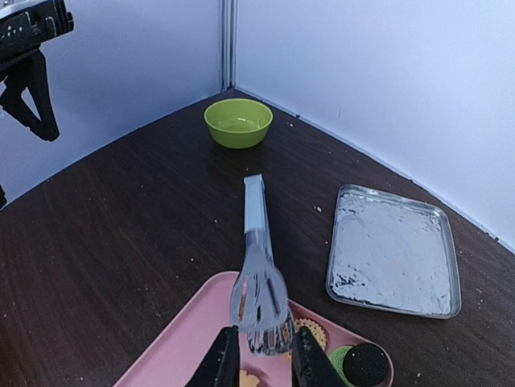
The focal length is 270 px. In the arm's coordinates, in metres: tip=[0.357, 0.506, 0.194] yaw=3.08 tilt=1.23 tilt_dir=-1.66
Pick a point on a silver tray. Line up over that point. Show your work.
Silver tray: at (392, 257)
Going straight down, the gripper lands at: (253, 385)
Gap right in the picture ≈ 0.179 m
Gap up in the picture ≈ 0.143 m
Picture right, in the arm's axes = (cos(yaw), sin(yaw)) = (cos(3.08), sin(3.08)) = (-0.998, 0.062)
Picture up, in the arm's axes = (-sin(yaw), cos(yaw)) = (-0.062, -0.998)
Move = gap right · picture right + gap up · picture up = 0.179 · (-0.998, 0.062) + 0.143 · (-0.062, -0.998) = (-0.188, -0.132) m
Target = tip + move = (0.357, 0.506) + (-0.188, -0.132) = (0.169, 0.374) m
Length of the move = √((-0.188)² + (-0.132)²) = 0.230 m
Lined up to begin with (within 0.02 m)? 0.230 ≥ 0.02, so no
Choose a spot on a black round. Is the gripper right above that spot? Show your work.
Black round: at (365, 362)
Going straight down, the gripper lands at: (253, 385)
Gap right in the picture ≈ 0.104 m
Gap up in the picture ≈ 0.011 m
Picture right, in the arm's axes = (cos(yaw), sin(yaw)) = (cos(3.08), sin(3.08)) = (-0.998, 0.062)
Picture up, in the arm's axes = (-sin(yaw), cos(yaw)) = (-0.062, -0.998)
Move = gap right · picture right + gap up · picture up = 0.104 · (-0.998, 0.062) + 0.011 · (-0.062, -0.998) = (-0.104, -0.005) m
Target = tip + move = (0.357, 0.506) + (-0.104, -0.005) = (0.253, 0.501) m
Length of the move = √((-0.104)² + (-0.005)²) = 0.104 m
Lined up (within 0.02 m)? 0.104 ≥ 0.02, so no
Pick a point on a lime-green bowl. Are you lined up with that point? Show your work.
Lime-green bowl: at (238, 122)
Going straight down, the gripper lands at: (253, 385)
Gap right in the picture ≈ -0.033 m
Gap up in the picture ≈ 0.409 m
Picture right, in the arm's axes = (cos(yaw), sin(yaw)) = (cos(3.08), sin(3.08)) = (-0.998, 0.062)
Picture up, in the arm's axes = (-sin(yaw), cos(yaw)) = (-0.062, -0.998)
Move = gap right · picture right + gap up · picture up = -0.033 · (-0.998, 0.062) + 0.409 · (-0.062, -0.998) = (0.008, -0.410) m
Target = tip + move = (0.357, 0.506) + (0.008, -0.410) = (0.365, 0.096) m
Length of the move = √(0.008² + (-0.410)²) = 0.410 m
Lined up (within 0.02 m)? 0.410 ≥ 0.02, so no
